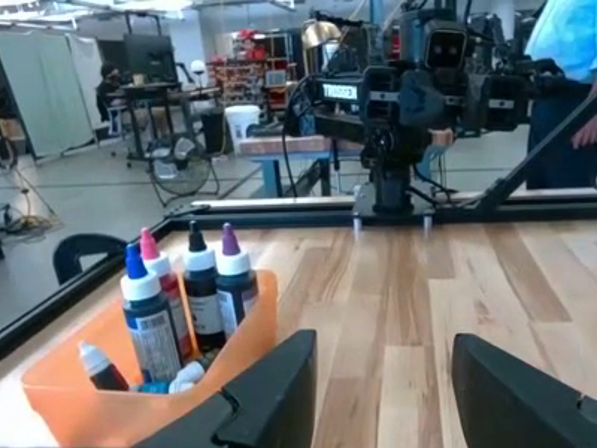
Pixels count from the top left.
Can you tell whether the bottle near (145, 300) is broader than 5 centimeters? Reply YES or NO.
NO
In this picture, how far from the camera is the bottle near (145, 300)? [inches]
around 14.5 inches
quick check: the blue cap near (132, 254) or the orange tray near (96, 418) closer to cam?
the orange tray
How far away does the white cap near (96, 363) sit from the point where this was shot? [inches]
around 13.4 inches
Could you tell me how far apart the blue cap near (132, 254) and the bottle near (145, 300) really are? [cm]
around 3.6 centimeters
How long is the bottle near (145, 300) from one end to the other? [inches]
around 4.4 inches
